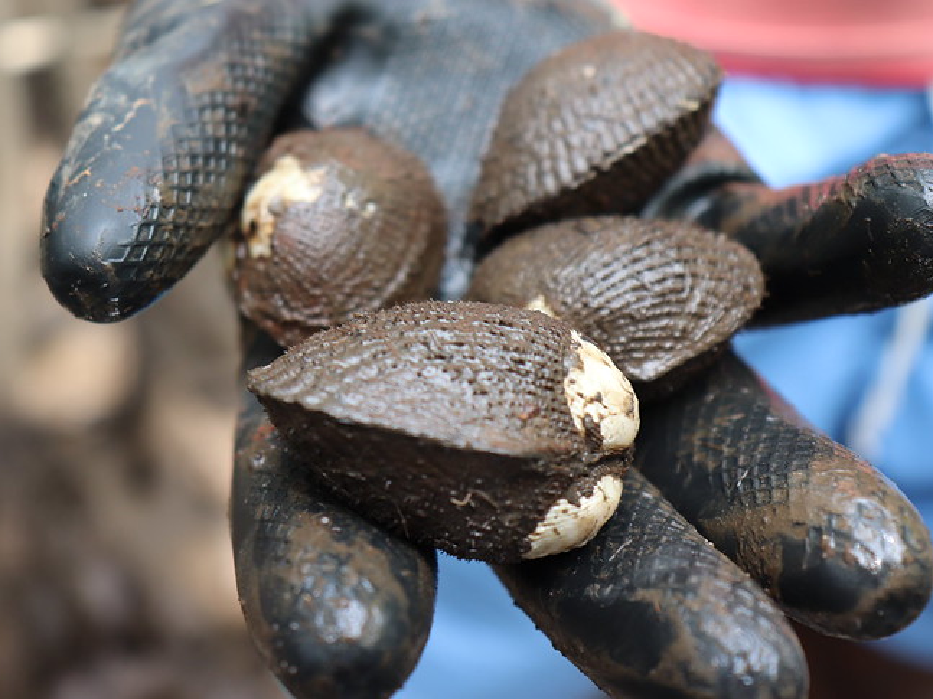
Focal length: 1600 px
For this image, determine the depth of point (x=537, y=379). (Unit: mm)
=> Estimated at 211 millimeters.
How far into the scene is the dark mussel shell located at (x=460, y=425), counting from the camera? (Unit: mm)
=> Depth: 203 millimeters.
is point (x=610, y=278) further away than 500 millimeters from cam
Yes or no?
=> no
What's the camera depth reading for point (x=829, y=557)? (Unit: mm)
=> Maybe 203 millimeters.
